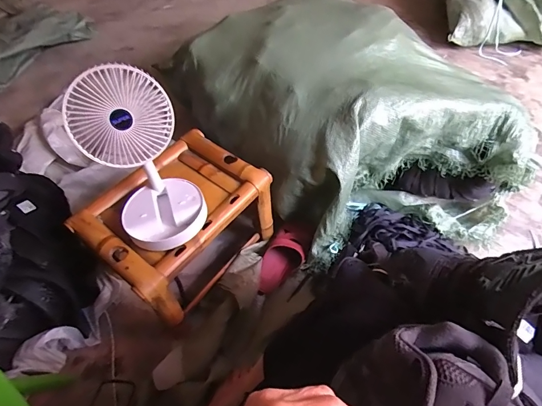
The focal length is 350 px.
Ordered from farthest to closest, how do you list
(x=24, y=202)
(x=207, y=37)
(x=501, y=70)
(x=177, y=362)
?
(x=501, y=70) → (x=207, y=37) → (x=24, y=202) → (x=177, y=362)

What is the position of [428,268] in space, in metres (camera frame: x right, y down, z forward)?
(0.208, 0.086, 0.469)

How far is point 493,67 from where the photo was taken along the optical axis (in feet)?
5.072

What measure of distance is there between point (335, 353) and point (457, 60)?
164.7cm

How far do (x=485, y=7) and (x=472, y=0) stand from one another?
0.214ft

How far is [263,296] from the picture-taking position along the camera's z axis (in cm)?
87.9

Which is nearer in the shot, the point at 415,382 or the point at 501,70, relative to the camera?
the point at 415,382

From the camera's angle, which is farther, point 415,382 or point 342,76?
point 342,76

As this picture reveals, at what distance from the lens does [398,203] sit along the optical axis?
1.016 metres

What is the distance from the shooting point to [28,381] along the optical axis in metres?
0.679

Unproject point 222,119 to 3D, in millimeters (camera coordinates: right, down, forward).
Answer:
(-133, -231, 982)

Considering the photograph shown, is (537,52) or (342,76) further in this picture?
(537,52)

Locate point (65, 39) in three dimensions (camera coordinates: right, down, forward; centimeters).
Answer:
(-105.6, -84.2, 182.3)

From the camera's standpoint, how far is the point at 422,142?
860 mm

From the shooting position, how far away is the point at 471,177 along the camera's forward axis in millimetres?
880

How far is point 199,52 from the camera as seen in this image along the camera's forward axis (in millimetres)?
1064

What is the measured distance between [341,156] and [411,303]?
364mm

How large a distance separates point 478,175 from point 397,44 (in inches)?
15.04

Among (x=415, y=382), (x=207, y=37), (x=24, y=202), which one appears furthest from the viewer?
(x=207, y=37)

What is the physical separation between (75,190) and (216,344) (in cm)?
64.1

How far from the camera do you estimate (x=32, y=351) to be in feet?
2.314

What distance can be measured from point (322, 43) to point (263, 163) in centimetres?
33.5

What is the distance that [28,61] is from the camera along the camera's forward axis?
1684mm
